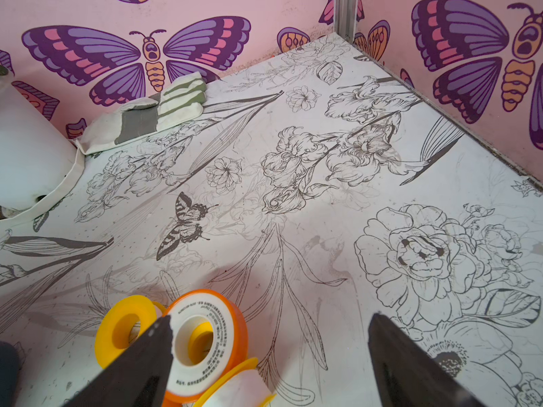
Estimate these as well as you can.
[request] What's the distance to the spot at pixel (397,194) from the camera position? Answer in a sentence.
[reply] The estimated depth of the spot at pixel (397,194) from the camera is 25.4 cm.
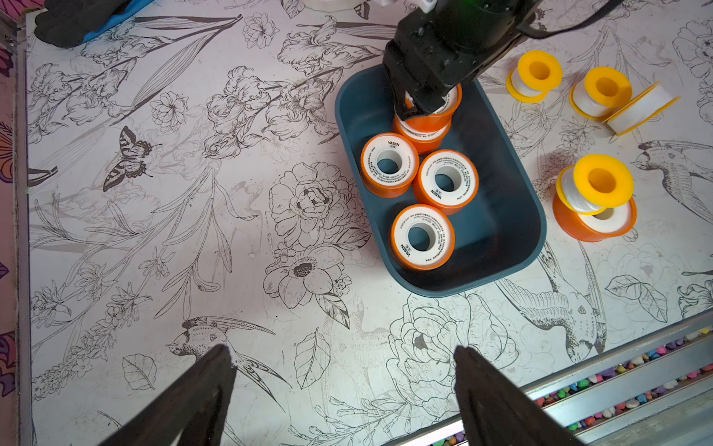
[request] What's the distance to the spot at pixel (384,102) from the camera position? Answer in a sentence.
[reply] The estimated depth of the spot at pixel (384,102) from the camera is 33.6 cm.
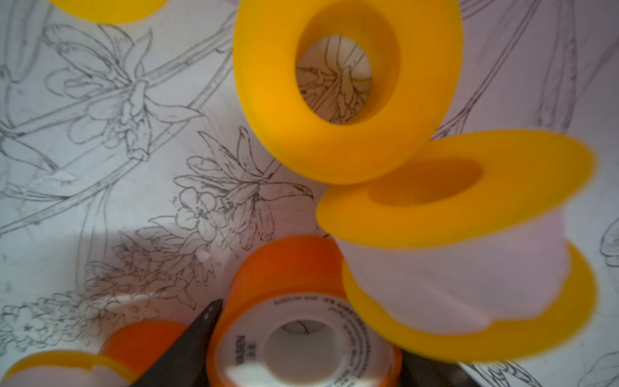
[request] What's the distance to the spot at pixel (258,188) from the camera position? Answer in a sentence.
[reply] The estimated depth of the spot at pixel (258,188) from the camera is 8.8 cm.
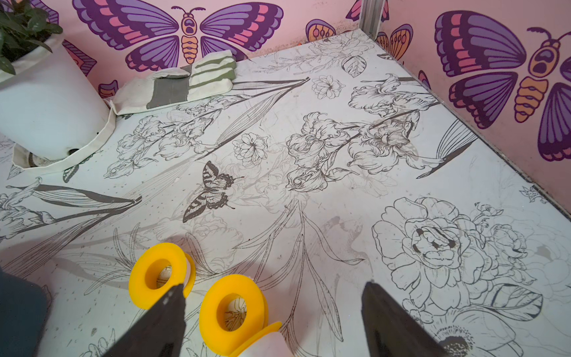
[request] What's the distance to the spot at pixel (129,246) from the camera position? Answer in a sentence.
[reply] The estimated depth of the spot at pixel (129,246) from the camera is 26.5 cm.
